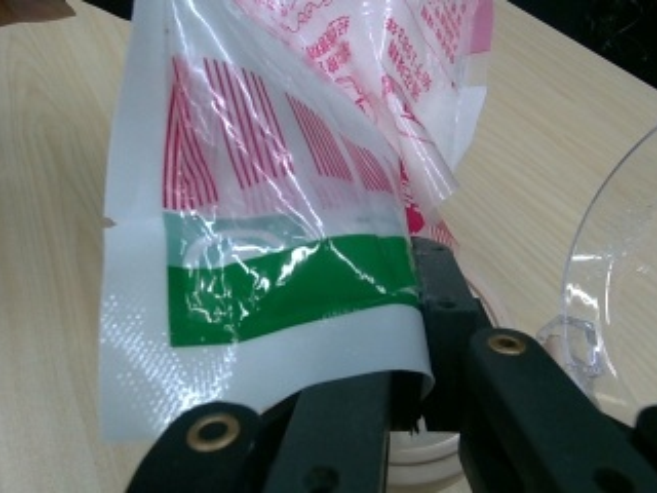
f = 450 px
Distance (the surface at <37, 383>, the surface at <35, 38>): 32 cm
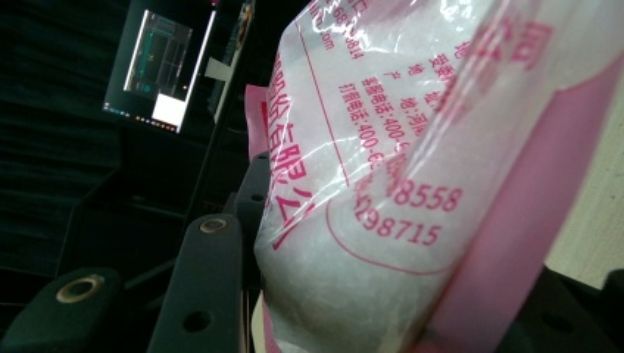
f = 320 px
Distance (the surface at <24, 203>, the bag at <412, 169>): 268 cm
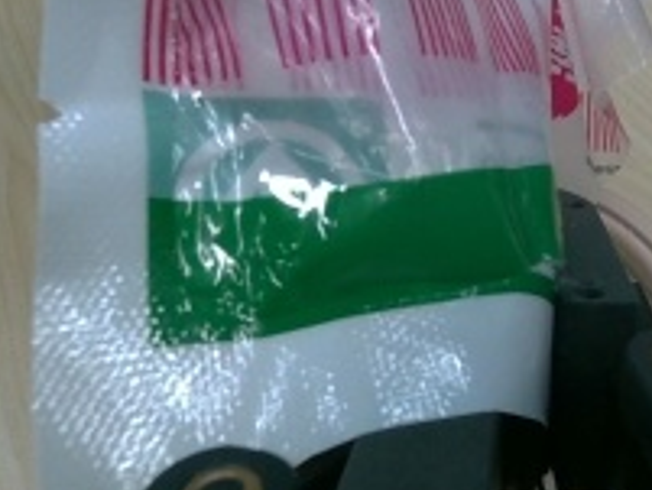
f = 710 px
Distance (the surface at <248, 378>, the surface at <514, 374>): 3 cm
